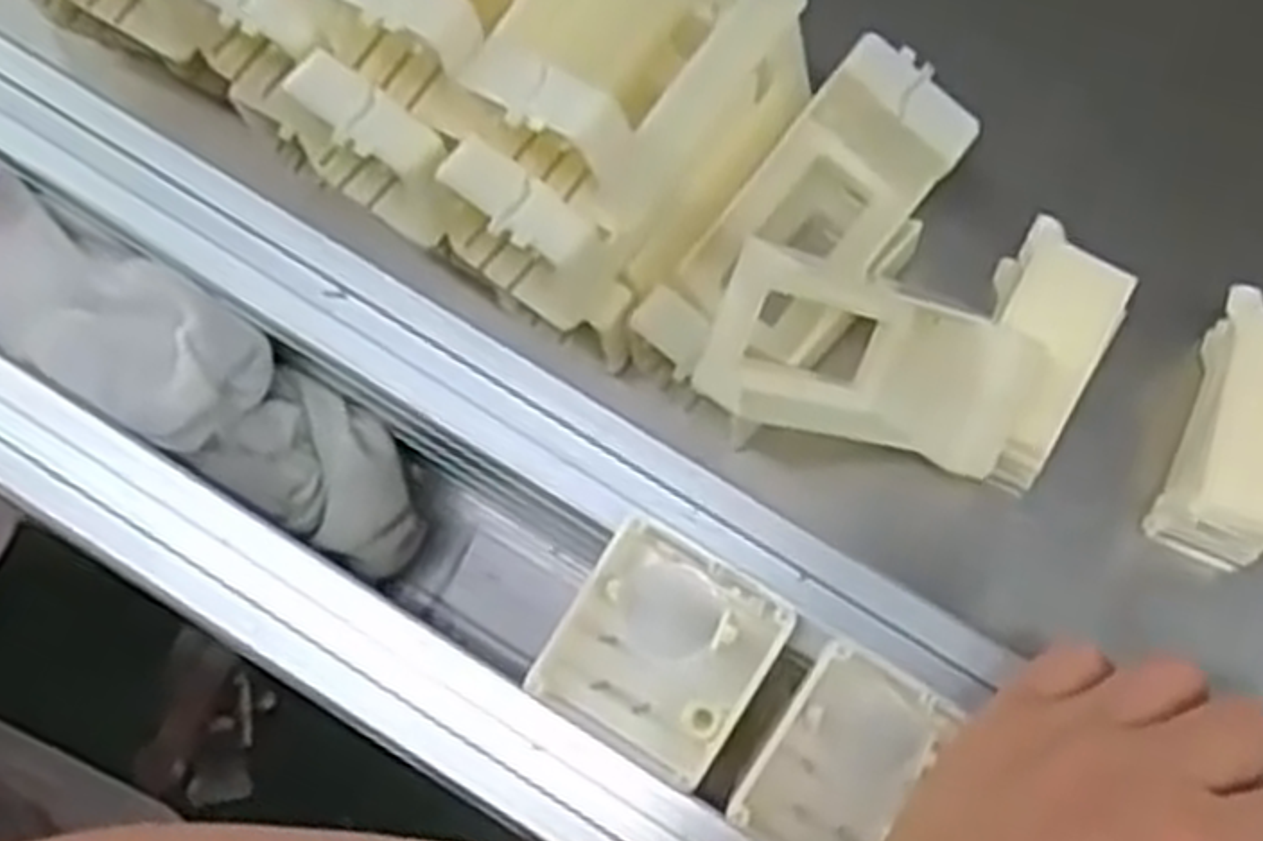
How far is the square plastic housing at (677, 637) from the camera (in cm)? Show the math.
Edges: (720, 560), (607, 740)
True size ≈ 5.3 cm
Size in the image = √((720 − 607)² + (740 − 560)²) = 213 px
Focal length ≈ 1400 px
Distance from the camera = focal length × true size / size in the image = 1400 × 5.3 / 213 = 34.8 cm
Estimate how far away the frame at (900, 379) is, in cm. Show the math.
Edges: (715, 317), (1015, 422)
True size ≈ 10.7 cm
Size in the image = √((1015 − 715)² + (422 − 317)²) = 318 px
Distance from the camera = focal length × true size / size in the image = 1400 × 10.7 / 318 = 47.1 cm
